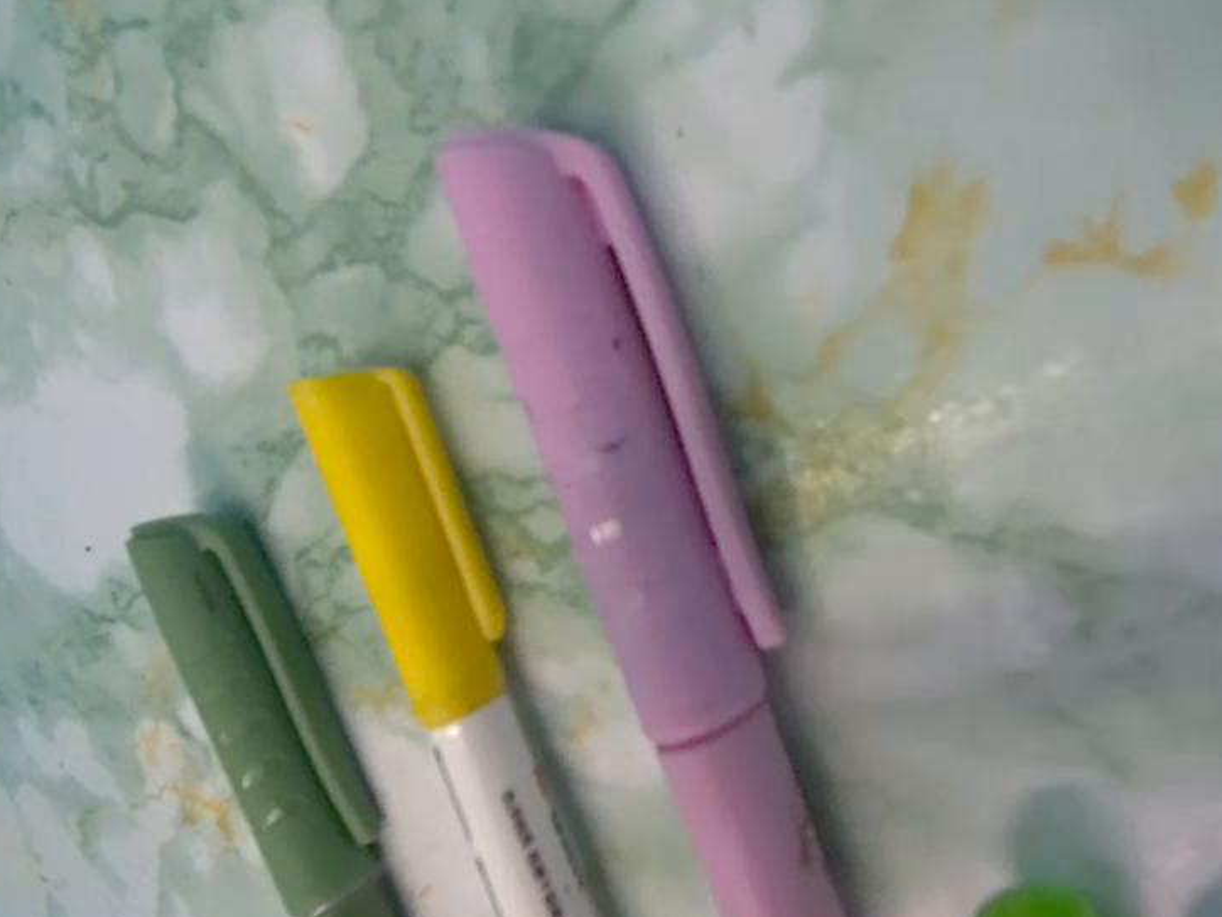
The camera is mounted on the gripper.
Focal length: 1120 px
If you scatter-plot the objects' pixel coordinates on matplotlib's default y-up axes without inverting them, which of the yellow cap located at (410, 542) or the dark green capped pen located at (287, 737) is plotted lower? Return JSON. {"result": "the yellow cap"}
If the pink capped pen located at (638, 487) is nudged a bit to the left in the camera view, does the horizontal gap between it and the dark green capped pen located at (287, 737) shrink? Return JSON. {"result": "yes"}
After turning the picture upside down, would the dark green capped pen located at (287, 737) end up nearer the bottom edge than the pink capped pen located at (638, 487)? Return JSON. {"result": "no"}
If the only one of the dark green capped pen located at (287, 737) and the pink capped pen located at (638, 487) left unmoved is the one nearest the lens, is the pink capped pen located at (638, 487) left unmoved? Return JSON. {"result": "yes"}
If you counted objects on each side of the photo's vertical midline, which side's count, left or right, would include the dark green capped pen located at (287, 737)? Return JSON. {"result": "left"}
